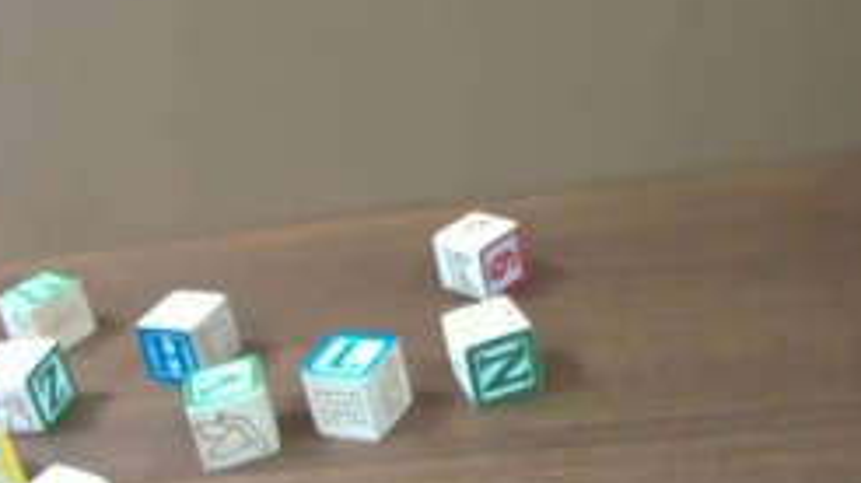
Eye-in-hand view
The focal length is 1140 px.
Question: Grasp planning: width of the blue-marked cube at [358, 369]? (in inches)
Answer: 1.5 in.

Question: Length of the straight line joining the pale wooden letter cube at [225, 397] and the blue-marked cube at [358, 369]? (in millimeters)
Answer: 53 mm.

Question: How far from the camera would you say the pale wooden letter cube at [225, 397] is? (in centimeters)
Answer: 44.0 cm.

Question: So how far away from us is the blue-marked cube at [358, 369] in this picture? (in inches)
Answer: 17.3 in.

